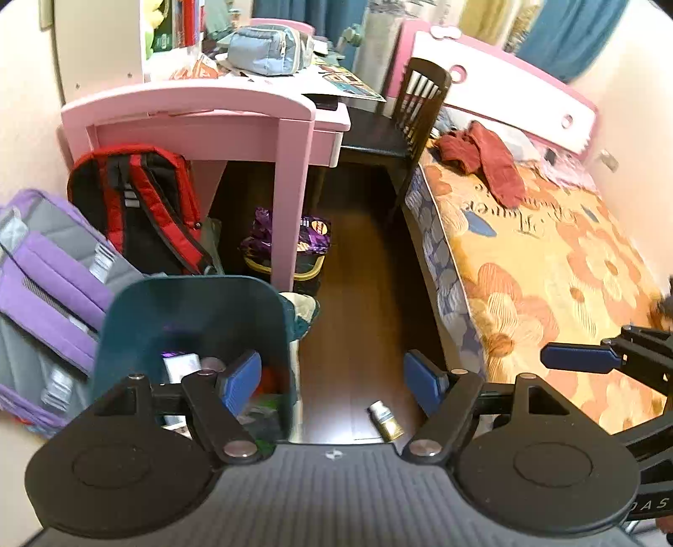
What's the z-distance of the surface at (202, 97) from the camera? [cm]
Around 40.4 centimetres.
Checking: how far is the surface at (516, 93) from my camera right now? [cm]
Around 133.9 centimetres.
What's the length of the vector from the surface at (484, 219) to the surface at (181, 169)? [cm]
Around 92.2 centimetres.
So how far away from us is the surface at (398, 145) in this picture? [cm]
Around 115.6 centimetres.
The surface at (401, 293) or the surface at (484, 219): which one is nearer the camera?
The surface at (484, 219).
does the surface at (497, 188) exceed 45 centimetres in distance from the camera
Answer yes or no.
Yes.
